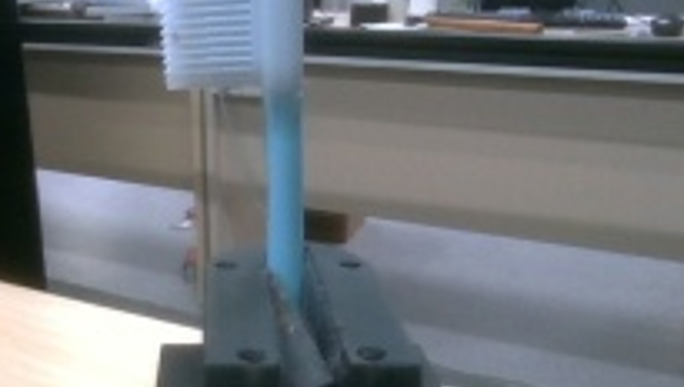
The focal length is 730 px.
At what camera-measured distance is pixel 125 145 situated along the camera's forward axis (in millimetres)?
1865

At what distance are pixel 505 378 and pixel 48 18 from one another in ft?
4.368

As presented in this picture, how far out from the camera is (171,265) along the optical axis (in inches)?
85.59

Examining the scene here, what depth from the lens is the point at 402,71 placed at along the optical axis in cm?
161.5

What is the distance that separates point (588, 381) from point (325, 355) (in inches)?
70.74

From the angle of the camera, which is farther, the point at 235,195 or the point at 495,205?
the point at 235,195

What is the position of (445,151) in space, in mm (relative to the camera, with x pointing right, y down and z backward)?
(214, -86, -1638)

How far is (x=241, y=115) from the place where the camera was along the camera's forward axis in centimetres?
174.6

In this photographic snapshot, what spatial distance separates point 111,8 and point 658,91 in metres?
1.189

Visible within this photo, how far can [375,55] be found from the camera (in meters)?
1.128

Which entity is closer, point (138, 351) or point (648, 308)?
point (138, 351)

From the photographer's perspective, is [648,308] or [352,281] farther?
[648,308]

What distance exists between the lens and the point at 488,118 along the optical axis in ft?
5.211

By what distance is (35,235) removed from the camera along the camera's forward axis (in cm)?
145.1

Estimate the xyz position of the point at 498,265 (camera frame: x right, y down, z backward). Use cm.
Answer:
(46.8, 22.5, -232.9)

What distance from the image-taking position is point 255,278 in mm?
106

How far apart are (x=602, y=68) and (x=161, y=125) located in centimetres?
106.4

